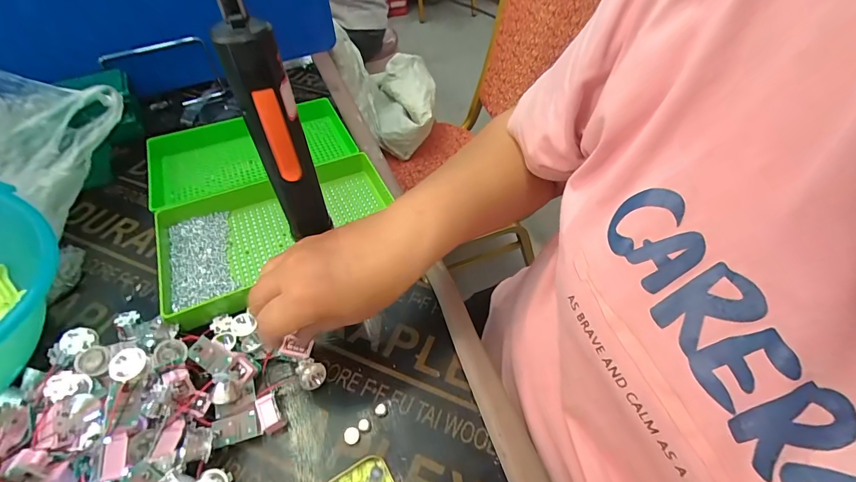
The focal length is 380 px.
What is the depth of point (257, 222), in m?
0.455
